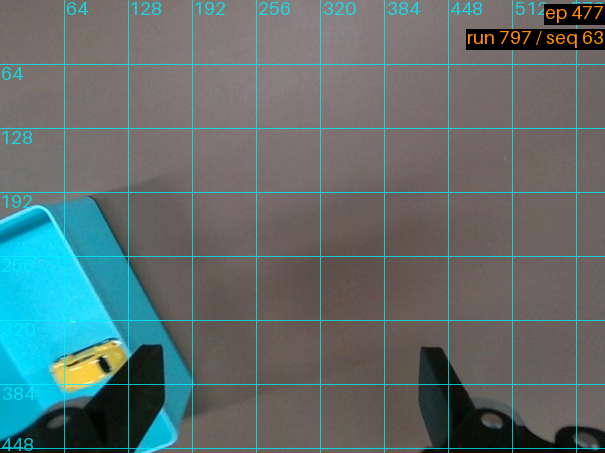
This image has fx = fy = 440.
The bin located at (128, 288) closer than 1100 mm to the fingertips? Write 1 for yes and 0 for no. 1
